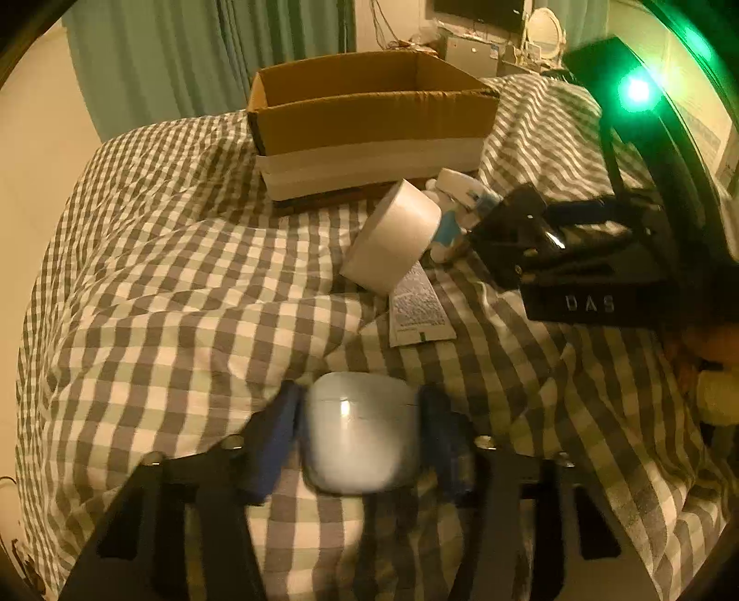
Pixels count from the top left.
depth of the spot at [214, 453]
around 6.9 centimetres

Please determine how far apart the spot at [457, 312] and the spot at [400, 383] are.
around 6.1 centimetres

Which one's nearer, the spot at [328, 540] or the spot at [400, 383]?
the spot at [328, 540]

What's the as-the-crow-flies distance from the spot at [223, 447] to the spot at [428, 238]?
around 14.1 centimetres

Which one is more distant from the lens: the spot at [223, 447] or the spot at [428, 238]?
the spot at [428, 238]

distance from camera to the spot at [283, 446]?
around 8.4 centimetres

